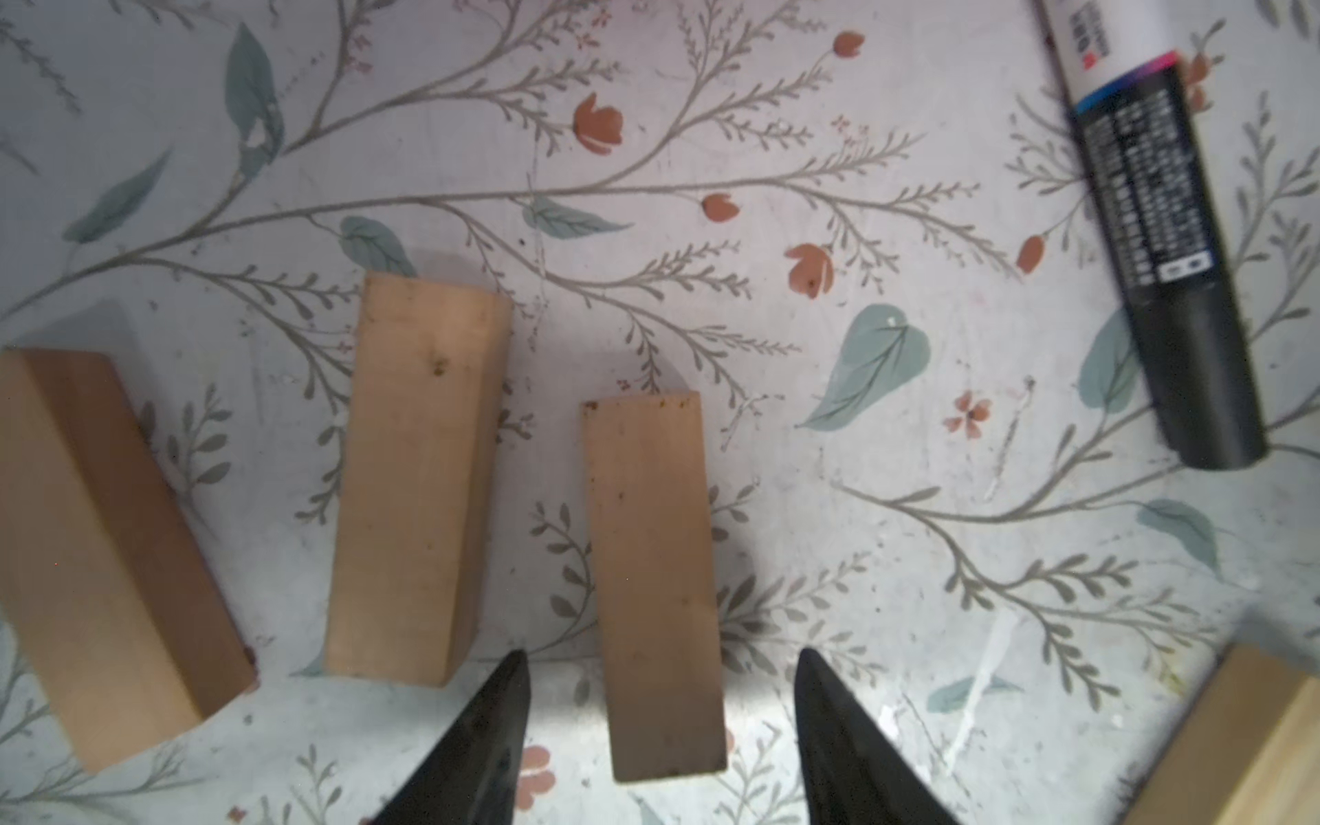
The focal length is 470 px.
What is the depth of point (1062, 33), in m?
0.10
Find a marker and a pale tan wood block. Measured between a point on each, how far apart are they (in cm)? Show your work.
Marker: at (1116, 49), depth ≈ 9.3 cm
Pale tan wood block: at (648, 505), depth ≈ 9.2 cm
Difference in the image plane ≈ 12.7 cm
Depth difference = 9.3 - 9.2 = 0.1 cm
Distance = sqrt(difference in the image plane^2 + depth difference^2) = sqrt(12.7^2 + 0.1^2) = 12.7 cm
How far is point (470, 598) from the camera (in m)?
0.10
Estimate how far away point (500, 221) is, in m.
0.10
